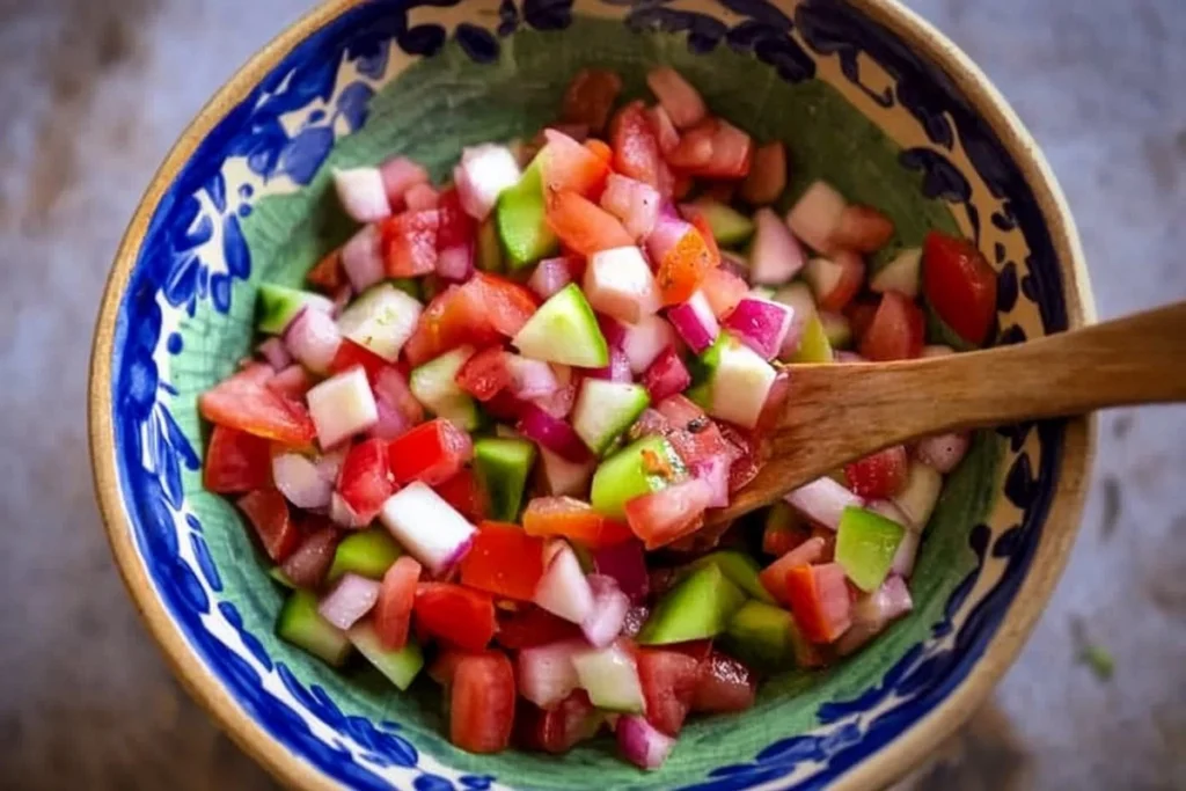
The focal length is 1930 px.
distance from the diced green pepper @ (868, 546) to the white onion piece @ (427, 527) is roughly 80 millimetres
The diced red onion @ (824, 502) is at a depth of 357 millimetres.
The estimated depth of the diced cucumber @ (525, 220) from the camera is 365 millimetres.
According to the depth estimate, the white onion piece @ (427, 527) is 350 millimetres from the camera.
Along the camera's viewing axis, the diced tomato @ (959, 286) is 360 millimetres out.
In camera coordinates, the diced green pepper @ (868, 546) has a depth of 347 millimetres.
